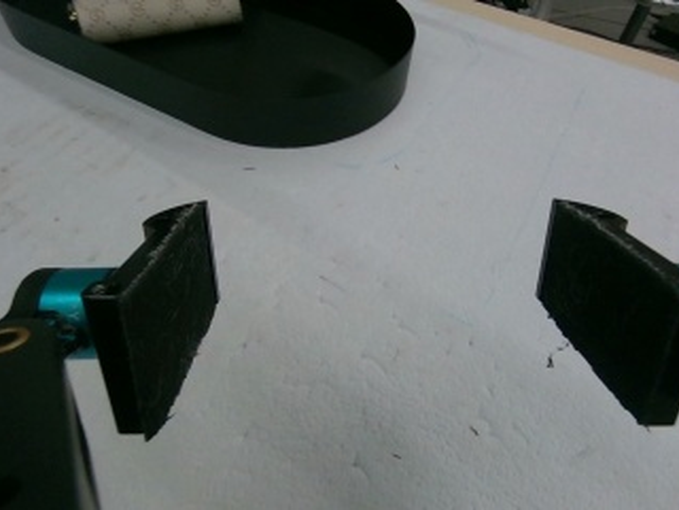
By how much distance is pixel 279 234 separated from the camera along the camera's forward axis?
0.21 meters

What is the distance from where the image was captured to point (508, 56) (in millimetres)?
316

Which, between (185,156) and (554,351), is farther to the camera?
(185,156)

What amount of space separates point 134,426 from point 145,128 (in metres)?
0.21

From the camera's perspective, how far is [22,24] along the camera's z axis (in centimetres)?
27.8

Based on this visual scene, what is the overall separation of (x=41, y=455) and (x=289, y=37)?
1.046 feet

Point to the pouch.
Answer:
(158, 13)

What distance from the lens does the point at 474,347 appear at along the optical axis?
178mm

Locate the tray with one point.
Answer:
[317, 96]

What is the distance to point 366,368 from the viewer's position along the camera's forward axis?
6.75 inches

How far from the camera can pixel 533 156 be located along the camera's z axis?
25.0 cm

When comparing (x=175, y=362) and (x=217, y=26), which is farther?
(x=217, y=26)

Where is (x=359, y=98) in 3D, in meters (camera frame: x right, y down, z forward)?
(0.010, -0.080, 0.237)

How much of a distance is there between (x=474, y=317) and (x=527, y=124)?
5.58 inches

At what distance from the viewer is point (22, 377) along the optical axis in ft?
0.19

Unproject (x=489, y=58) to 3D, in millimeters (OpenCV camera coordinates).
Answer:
(102, -134, 312)

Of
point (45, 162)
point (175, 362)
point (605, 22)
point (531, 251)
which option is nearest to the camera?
point (175, 362)

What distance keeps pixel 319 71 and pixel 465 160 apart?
0.11m

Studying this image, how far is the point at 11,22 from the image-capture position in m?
0.28
